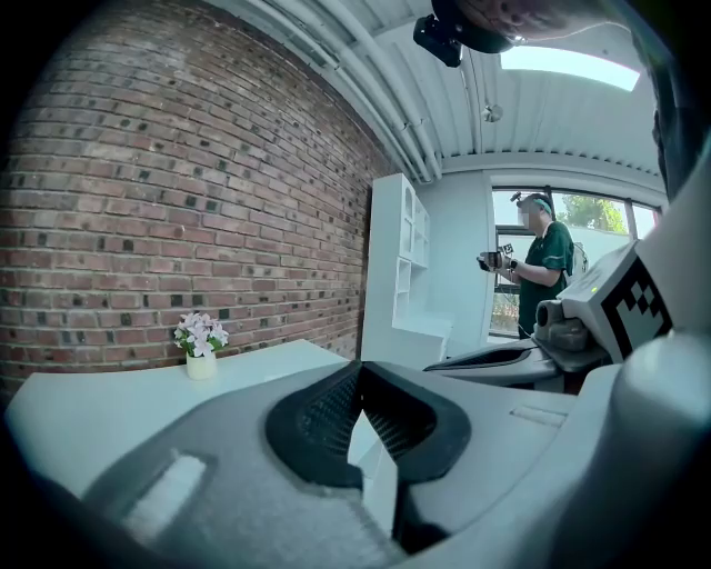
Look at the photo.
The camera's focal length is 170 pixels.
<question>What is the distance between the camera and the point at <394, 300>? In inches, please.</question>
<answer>44.9</answer>
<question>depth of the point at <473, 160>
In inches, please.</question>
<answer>66.5</answer>
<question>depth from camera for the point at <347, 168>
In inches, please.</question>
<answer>41.7</answer>
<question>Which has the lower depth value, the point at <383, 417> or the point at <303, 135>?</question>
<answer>point at <383, 417></answer>
